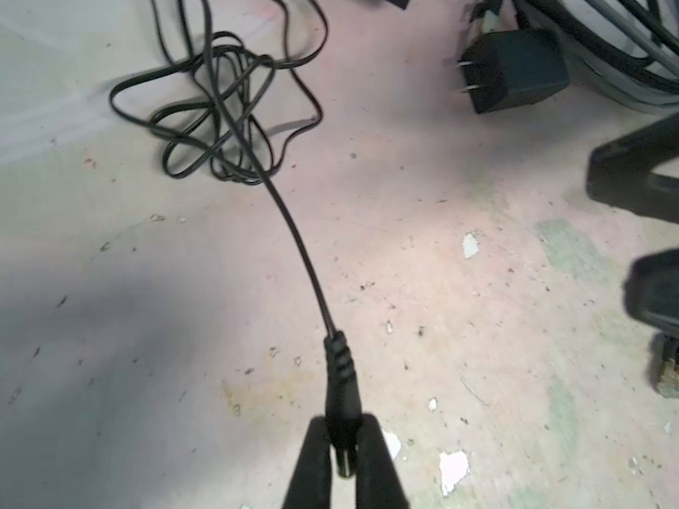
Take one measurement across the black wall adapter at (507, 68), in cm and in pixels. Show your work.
True size ≈ 5.7 cm
Opposite edges: (463, 78), (564, 57)
Size in the image = √((564 - 463)² + (78 - 57)²) = 103 px
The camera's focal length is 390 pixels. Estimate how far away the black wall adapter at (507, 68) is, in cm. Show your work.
Distance = focal length · true size / size in the image = 390 · 5.7 / 103 = 21.6 cm
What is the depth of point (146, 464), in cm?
13.8
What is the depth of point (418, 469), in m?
0.163
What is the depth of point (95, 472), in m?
0.133
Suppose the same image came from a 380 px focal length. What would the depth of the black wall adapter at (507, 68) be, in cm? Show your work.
Distance = focal length · true size / size in the image = 380 · 5.7 / 103 = 21.0 cm
